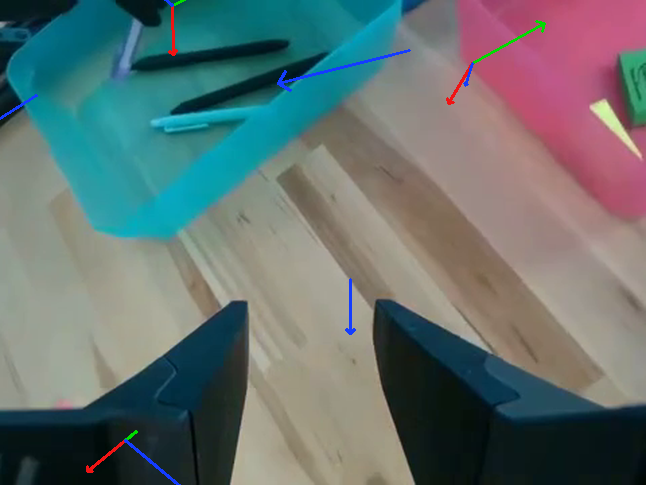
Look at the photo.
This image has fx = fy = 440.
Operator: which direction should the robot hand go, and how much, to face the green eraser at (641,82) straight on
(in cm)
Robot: 22.3 to the right, then 5.5 up
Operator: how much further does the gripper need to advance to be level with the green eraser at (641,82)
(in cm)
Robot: 19.9
